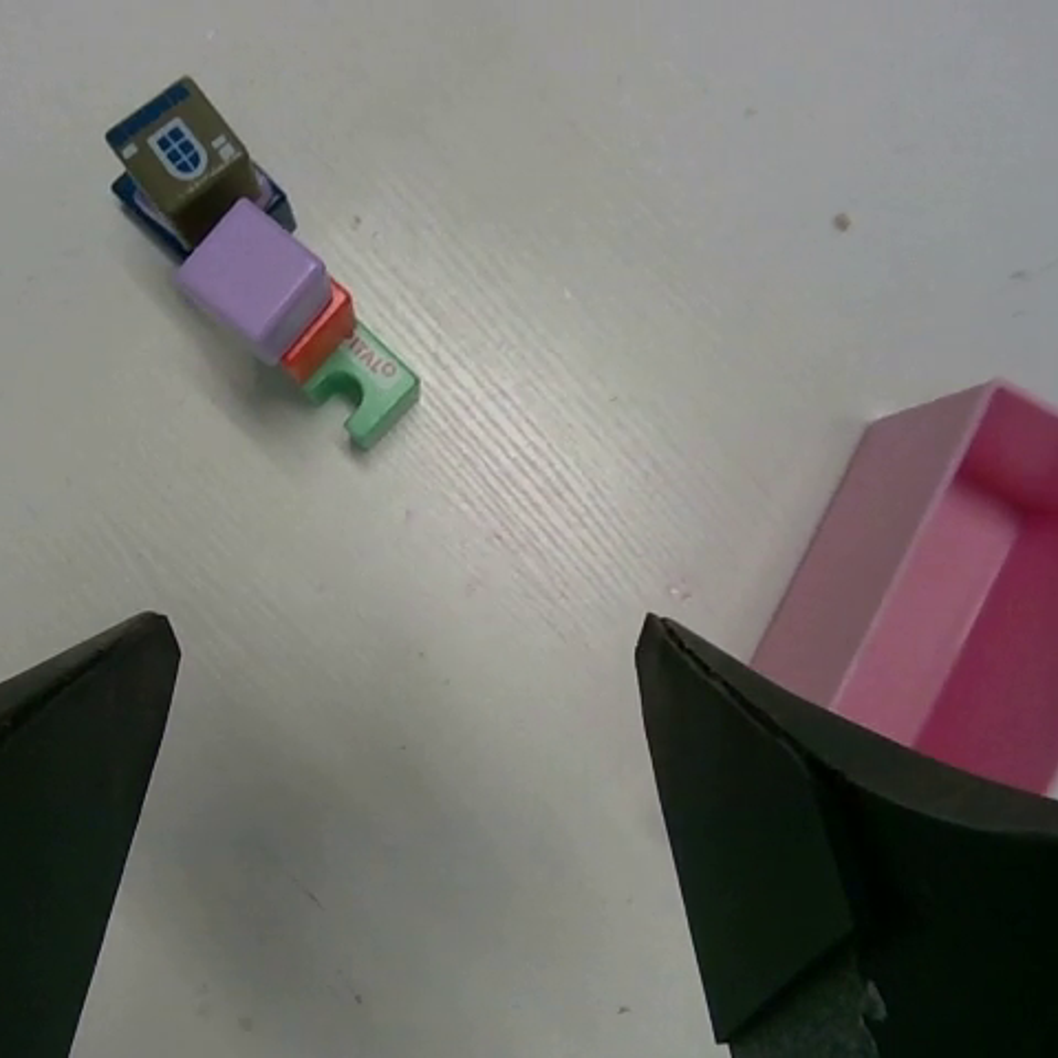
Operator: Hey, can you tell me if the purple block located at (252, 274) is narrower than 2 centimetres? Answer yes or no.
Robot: No.
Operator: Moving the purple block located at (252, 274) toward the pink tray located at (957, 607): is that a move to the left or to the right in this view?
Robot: Right.
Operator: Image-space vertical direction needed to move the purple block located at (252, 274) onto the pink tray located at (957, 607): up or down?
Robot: Down.
